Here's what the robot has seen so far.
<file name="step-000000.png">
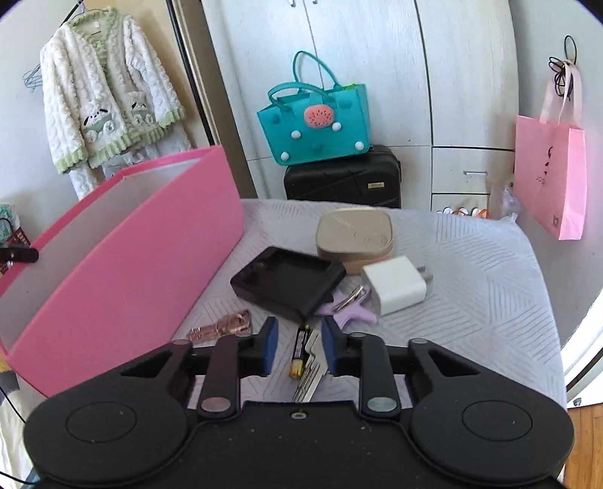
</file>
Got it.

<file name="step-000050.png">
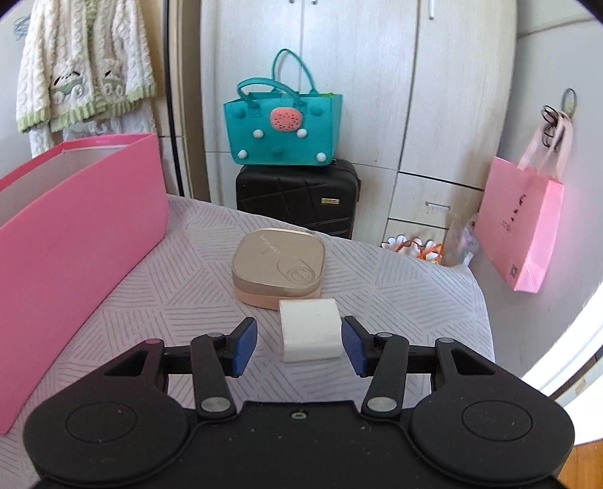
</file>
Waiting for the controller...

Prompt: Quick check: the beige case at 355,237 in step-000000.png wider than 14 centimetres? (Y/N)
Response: N.

